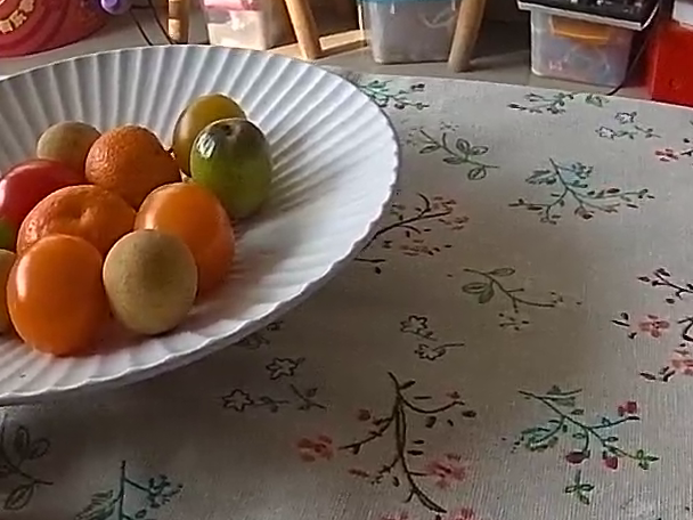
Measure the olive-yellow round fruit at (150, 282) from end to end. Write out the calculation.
True size: about 2.8 cm
Edges: (150, 230), (150, 334)
Apparent size = 334 - 230 = 104 px
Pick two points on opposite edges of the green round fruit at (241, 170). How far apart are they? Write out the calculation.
True size: about 3.1 cm
Edges: (202, 131), (268, 197)
Apparent size = sqrt((268 - 202)^2 + (197 - 131)^2) = 93 px
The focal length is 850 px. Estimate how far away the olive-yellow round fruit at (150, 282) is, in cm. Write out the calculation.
Depth = focal length * true size / apparent size = 850 * 2.8 / 104 = 22.9 cm
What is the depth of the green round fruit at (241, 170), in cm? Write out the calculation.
Depth = focal length * true size / apparent size = 850 * 3.1 / 93 = 28.3 cm
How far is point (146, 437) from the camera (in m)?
0.240
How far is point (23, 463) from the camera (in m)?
0.241
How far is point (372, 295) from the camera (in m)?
0.283
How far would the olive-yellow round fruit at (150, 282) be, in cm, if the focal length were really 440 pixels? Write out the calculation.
Depth = focal length * true size / apparent size = 440 * 2.8 / 104 = 11.8 cm
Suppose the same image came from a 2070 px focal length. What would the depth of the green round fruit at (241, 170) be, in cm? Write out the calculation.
Depth = focal length * true size / apparent size = 2070 * 3.1 / 93 = 69.0 cm
